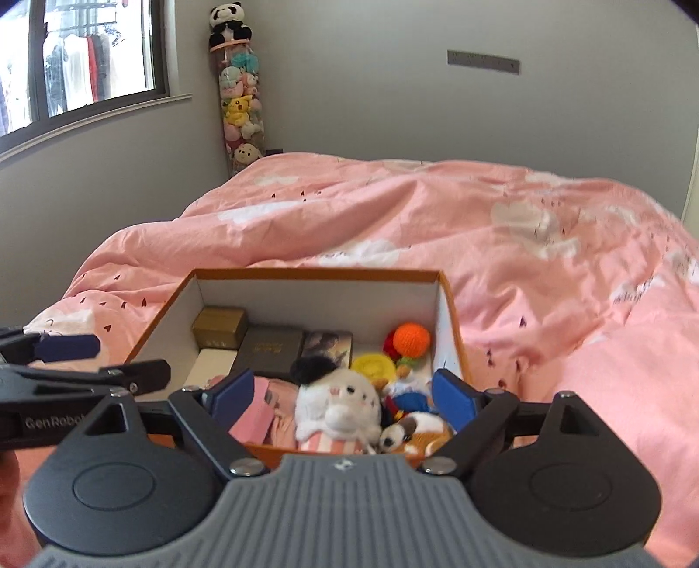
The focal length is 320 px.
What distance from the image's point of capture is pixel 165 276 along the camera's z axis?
0.509m

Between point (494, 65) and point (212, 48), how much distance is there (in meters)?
1.673

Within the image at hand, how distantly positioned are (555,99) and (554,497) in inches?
82.97

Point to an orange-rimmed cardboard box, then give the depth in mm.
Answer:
(315,274), 358 mm

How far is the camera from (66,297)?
0.414m

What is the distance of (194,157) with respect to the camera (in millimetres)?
1672

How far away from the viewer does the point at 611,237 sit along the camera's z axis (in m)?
0.614

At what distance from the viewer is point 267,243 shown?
0.529 metres

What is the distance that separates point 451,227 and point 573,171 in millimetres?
1710

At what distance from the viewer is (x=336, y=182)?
2.626 feet

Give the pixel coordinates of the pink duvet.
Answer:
(481, 227)

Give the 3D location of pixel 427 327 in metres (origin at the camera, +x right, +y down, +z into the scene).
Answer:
(0.101, 0.039, 0.385)

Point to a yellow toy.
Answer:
[374, 368]

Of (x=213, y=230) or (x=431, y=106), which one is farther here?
(x=431, y=106)

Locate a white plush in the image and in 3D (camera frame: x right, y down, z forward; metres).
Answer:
(337,404), at (-0.005, 0.089, 0.257)

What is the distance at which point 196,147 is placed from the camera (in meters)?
1.671

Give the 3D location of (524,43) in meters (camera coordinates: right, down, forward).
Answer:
(1.022, -1.423, 1.221)

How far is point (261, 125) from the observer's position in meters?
1.879

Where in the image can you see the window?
(74, 61)

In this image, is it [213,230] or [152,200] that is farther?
[152,200]

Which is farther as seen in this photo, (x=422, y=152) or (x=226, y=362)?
(x=422, y=152)

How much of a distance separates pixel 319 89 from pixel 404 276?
188.2 cm

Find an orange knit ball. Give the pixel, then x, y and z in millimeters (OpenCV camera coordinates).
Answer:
[412,340], at (77, 50, 359)
